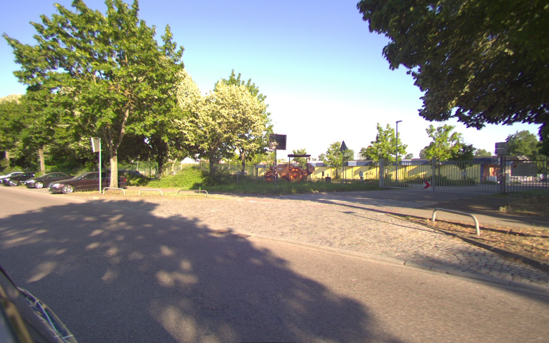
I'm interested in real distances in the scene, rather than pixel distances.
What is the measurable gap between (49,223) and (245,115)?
20921 millimetres

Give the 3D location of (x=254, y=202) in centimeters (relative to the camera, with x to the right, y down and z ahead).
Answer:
(-77, 150, 1369)

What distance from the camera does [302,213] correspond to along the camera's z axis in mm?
10138

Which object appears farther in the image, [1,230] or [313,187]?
[313,187]

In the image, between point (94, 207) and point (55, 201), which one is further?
point (55, 201)

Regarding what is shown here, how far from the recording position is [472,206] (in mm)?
11072

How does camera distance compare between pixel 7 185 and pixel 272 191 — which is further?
pixel 7 185

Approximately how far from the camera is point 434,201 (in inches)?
539

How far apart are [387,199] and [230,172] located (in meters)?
14.2

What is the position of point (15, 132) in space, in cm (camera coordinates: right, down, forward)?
(-2478, -357, 2772)

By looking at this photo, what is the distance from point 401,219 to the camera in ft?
28.0

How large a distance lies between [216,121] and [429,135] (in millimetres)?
23730

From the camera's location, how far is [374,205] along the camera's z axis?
12248 millimetres

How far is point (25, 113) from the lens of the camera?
2650cm

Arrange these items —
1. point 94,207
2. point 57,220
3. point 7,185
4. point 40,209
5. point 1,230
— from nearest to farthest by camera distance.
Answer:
1. point 1,230
2. point 57,220
3. point 40,209
4. point 94,207
5. point 7,185

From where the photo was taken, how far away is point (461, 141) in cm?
3081

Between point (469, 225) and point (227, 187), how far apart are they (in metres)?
17.9

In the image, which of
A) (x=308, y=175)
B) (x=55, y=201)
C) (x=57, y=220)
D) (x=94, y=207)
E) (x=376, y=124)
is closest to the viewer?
(x=57, y=220)

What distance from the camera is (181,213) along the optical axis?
36.1 ft

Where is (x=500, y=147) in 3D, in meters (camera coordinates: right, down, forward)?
(13.15, -1.31, 16.30)

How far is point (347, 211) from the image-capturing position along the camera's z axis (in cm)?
1037

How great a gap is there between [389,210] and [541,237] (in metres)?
4.76

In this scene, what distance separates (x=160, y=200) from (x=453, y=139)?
1229 inches
